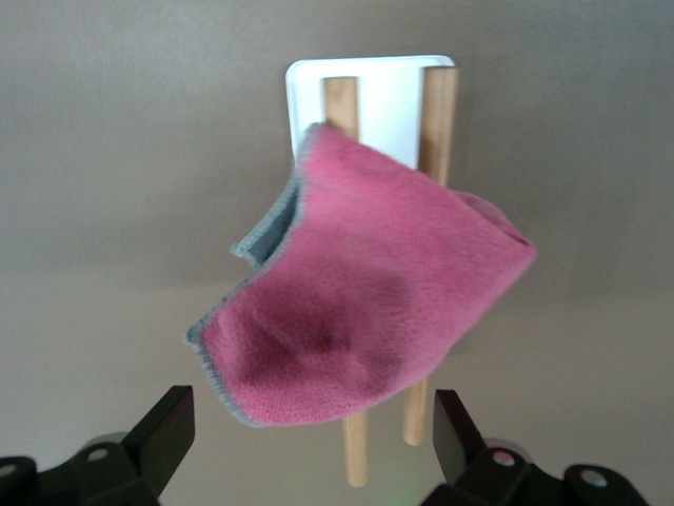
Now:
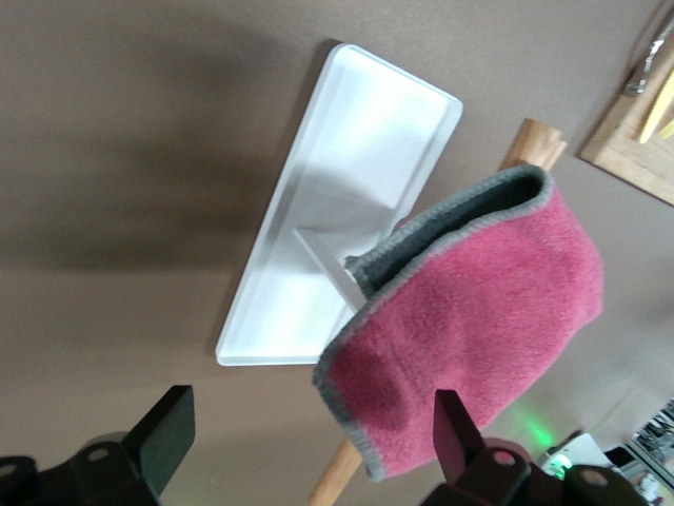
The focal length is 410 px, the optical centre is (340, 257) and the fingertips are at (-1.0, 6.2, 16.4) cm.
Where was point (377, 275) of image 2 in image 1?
[260, 255]
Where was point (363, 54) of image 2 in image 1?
[308, 63]
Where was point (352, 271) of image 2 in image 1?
[243, 256]
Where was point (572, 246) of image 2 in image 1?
[359, 190]
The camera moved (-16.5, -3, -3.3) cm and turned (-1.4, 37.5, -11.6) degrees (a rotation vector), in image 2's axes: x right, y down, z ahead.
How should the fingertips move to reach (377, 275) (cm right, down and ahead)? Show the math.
Same point in image 1: (260, 255)
Lens distortion: small
Corrected for the turn = (260, 255) rotated by (1.4, -37.5, 11.6) degrees = (-116, 181)
Parallax in x = -116 - 377 = -493 px
Pixels from centre = -116 - 340 = -456 px
Depth = (focal length * move right - pixels from centre * move ahead) / parallax = (410 * (-16.5) - (-456) * (-3.3)) / (-493) = (-6765 - 1504.8) / (-493) = -8269.8 / (-493) = 16.8 cm
Right of the camera = (x - centre x) * depth / focal length = (377 - 340) * 16.8 / 410 = 1.5 cm
Down from the camera = (y - centre y) * depth / focal length = (275 - 257) * 16.8 / 410 = 0.7 cm
From the fingertips = (right, down, depth) - fingertips = (1.5, 0.7, 16.8) - (-1.0, 6.2, 16.4) = (2.5, -5.5, 0.4) cm
Between the fingers? no
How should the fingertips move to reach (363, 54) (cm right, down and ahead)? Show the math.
Same point in image 1: (308, 63)
Lens distortion: small
Corrected for the turn = (308, 63) rotated by (1.4, -37.5, 11.6) degrees = (35, -45)
Parallax in x = 35 - 363 = -328 px
Pixels from centre = 35 - 340 = -305 px
Depth = (focal length * move right - pixels from centre * move ahead) / parallax = (410 * (-16.5) - (-305) * (-3.3)) / (-328) = (-6765 - 1006.5) / (-328) = -7771.5 / (-328) = 23.7 cm
Right of the camera ≈ 1.4 cm
Down from the camera ≈ -11.9 cm
From the fingertips = (right, down, depth) - fingertips = (1.4, -11.9, 23.7) - (-1.0, 6.2, 16.4) = (2.4, -18.1, 7.3) cm
Between the fingers? no
